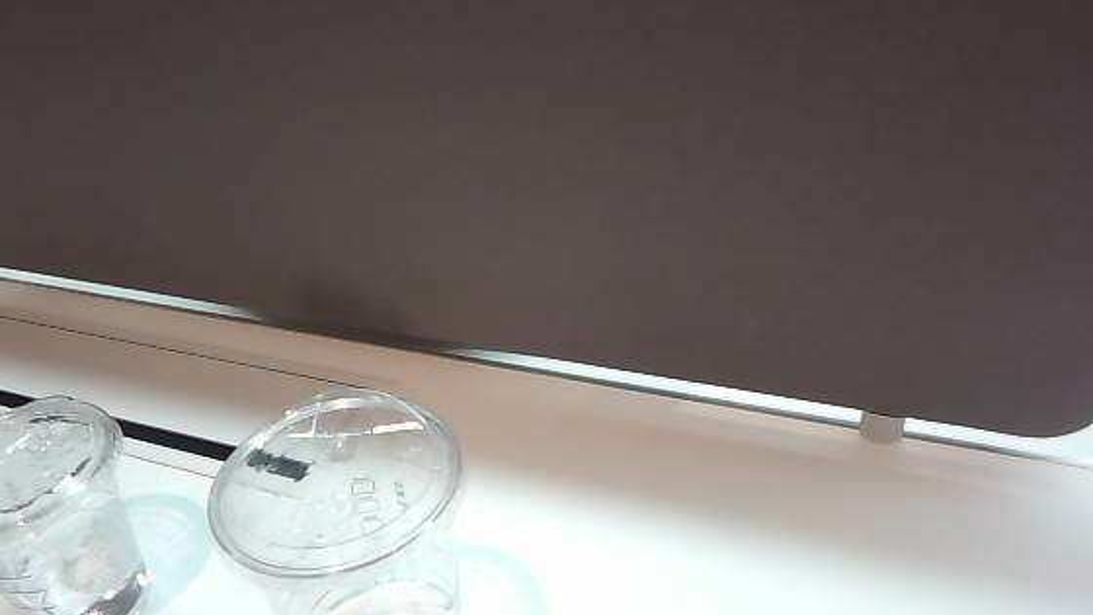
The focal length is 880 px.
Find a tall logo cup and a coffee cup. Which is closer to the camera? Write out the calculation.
Tall logo cup: at (346, 561), depth: about 30.2 cm
Coffee cup: at (36, 539), depth: about 41.1 cm
Comparison: 30.2 < 41.1
Answer: tall logo cup
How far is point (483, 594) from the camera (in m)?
0.46
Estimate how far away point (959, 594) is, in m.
0.43
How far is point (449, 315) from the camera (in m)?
0.60
